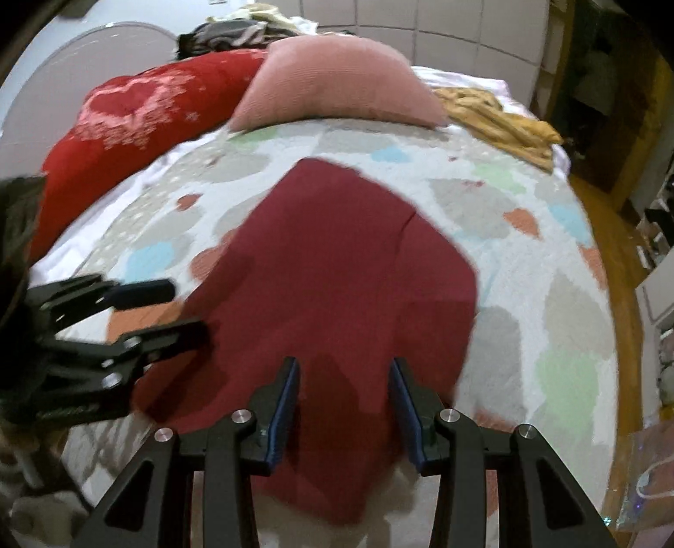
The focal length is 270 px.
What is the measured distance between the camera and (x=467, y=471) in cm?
4.8

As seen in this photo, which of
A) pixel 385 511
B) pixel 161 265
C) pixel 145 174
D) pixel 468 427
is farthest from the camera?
pixel 145 174

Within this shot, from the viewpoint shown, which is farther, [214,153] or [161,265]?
[214,153]

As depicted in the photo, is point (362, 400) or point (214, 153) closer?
point (362, 400)

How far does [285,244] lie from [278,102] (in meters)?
0.372

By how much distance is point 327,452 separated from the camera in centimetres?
12.5

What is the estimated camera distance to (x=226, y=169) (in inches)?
15.38

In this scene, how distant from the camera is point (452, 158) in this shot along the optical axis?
15.02 inches

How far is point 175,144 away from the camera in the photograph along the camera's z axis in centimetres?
47.8

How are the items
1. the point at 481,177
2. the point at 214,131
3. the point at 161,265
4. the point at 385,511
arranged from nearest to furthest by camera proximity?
the point at 385,511 < the point at 161,265 < the point at 481,177 < the point at 214,131

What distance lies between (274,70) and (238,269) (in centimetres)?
45.6

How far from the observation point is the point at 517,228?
10.86 inches

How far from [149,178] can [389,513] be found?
1.989 feet

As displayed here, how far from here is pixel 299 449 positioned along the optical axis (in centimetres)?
12.7

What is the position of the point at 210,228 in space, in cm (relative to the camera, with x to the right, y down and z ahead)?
(-15.6, -5.9, 30.3)

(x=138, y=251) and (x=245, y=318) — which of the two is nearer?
(x=245, y=318)

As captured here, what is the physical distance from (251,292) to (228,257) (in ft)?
0.127

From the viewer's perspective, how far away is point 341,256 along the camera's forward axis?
0.620ft

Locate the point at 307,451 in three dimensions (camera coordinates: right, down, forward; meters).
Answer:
(-0.017, 0.099, 0.126)

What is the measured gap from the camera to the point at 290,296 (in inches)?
6.90

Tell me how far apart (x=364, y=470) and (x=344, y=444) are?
2.2 cm

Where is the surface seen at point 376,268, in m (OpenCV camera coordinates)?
(0.027, -0.004, 0.183)

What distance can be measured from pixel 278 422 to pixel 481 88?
1.118m
